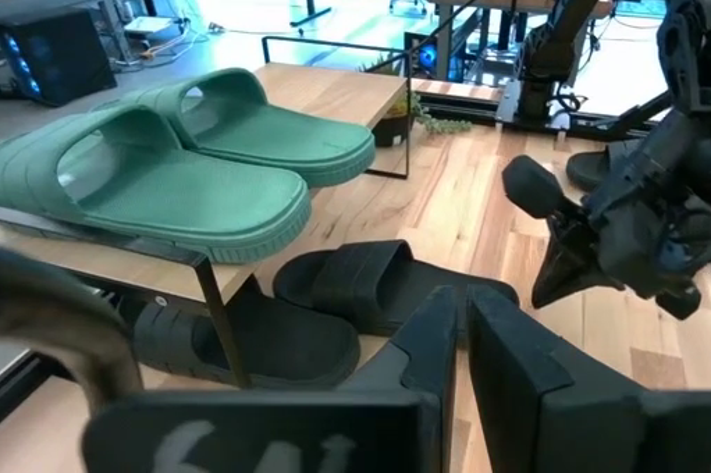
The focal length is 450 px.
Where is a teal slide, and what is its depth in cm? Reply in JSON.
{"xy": [100, 171], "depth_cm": 33.3}
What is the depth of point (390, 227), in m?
0.570
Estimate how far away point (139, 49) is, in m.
3.512
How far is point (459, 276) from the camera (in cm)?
48.0
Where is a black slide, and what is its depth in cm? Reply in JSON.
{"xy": [362, 283], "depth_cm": 44.8}
